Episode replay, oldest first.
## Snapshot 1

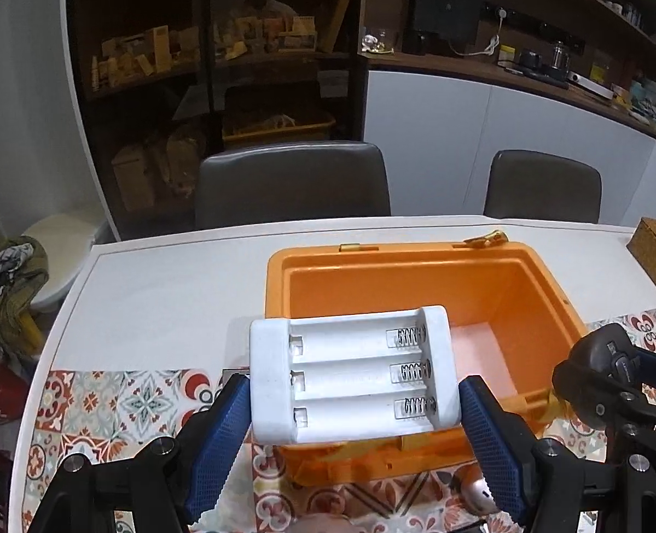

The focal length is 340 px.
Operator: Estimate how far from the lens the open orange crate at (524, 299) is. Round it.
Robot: It's 13 inches away.
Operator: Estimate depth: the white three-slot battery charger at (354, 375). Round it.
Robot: Its depth is about 5 inches.
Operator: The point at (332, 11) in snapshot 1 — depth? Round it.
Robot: 30 inches from the camera.
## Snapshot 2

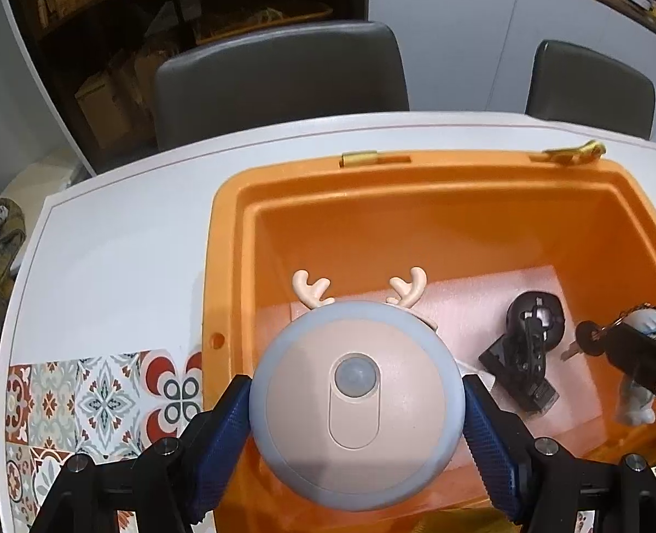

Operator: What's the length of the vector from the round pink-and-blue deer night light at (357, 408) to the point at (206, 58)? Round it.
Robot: Close to 19 inches.
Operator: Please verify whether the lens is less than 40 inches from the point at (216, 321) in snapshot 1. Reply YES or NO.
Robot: YES
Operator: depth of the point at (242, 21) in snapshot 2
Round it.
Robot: About 29 inches from the camera.
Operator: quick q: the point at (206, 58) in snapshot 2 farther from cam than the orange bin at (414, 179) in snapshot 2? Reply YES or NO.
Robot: YES
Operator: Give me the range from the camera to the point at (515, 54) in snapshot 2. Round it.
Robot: I'd estimate 28 inches.
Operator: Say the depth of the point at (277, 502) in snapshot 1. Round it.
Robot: Roughly 11 inches.
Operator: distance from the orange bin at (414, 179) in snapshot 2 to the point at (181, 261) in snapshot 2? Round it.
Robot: Around 10 inches.
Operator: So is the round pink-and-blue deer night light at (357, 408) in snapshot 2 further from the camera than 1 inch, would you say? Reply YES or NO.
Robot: YES
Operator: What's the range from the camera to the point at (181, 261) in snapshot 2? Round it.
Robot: Roughly 13 inches.
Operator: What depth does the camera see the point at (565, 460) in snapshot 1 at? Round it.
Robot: Approximately 2 inches.
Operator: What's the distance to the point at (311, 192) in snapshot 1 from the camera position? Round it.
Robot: Looks like 25 inches.
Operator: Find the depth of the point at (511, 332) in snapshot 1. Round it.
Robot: I'd say 14 inches.
